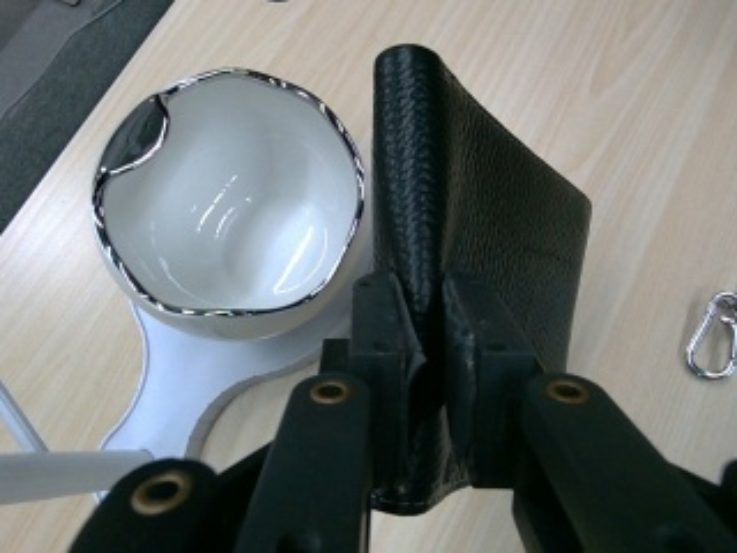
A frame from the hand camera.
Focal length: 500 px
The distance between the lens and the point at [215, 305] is 29.3 centimetres.
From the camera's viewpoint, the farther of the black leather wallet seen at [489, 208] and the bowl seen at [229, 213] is the bowl.
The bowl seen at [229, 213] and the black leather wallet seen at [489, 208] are 19.9 centimetres apart.
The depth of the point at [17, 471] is 20.1 centimetres.
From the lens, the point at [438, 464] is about 9.7 centimetres away.
